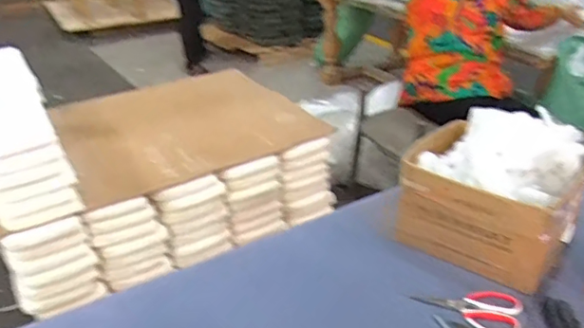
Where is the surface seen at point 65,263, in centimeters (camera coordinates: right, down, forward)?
(-68.5, 30.4, 168.2)

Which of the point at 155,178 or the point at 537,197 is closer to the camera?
the point at 537,197

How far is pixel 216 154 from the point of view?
197.0 cm

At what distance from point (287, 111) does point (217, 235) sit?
55.8cm

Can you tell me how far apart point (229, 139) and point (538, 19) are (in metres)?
1.33

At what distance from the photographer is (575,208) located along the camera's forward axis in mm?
938

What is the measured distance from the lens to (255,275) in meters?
1.00

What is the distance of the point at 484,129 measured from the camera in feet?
3.36

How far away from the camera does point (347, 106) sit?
2868 mm

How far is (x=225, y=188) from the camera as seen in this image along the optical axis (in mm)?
1885

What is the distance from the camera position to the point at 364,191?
2.79m

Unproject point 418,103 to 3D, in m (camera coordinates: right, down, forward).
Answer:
(0.574, -0.274, 2.406)

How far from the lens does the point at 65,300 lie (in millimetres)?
1719

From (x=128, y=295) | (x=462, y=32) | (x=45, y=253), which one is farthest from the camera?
(x=462, y=32)

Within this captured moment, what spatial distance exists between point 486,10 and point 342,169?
1013mm

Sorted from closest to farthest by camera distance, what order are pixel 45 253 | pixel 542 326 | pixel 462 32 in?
pixel 542 326 < pixel 45 253 < pixel 462 32

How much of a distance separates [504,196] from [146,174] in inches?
53.17

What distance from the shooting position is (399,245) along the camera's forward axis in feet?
3.44

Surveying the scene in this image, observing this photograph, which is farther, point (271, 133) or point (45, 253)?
point (271, 133)

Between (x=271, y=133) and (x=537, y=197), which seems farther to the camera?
(x=271, y=133)

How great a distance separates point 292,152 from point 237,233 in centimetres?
36.9

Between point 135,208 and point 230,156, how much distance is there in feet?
1.28

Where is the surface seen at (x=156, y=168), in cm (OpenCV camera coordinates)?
(-47.5, 1.7, 193.2)
